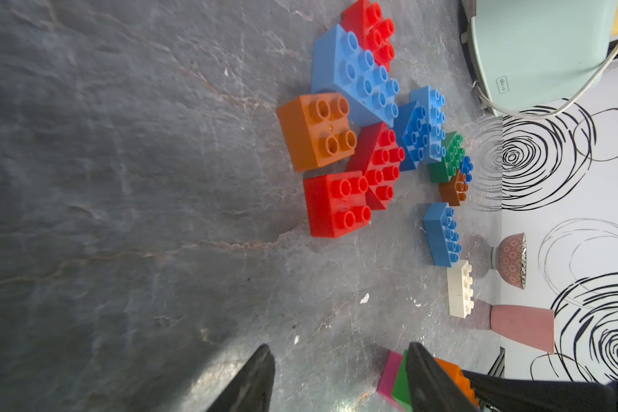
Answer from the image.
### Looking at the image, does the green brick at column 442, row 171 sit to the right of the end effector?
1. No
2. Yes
2

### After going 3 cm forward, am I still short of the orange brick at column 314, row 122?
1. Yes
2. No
1

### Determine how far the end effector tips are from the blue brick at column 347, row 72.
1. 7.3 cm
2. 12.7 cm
2

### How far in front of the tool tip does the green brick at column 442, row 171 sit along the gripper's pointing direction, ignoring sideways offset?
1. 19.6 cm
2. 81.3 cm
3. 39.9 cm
1

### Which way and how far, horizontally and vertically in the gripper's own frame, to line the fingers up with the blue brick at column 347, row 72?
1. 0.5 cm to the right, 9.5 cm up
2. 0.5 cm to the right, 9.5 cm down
1

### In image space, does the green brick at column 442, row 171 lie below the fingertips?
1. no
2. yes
1

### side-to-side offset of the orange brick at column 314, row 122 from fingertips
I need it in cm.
1.2 cm to the left

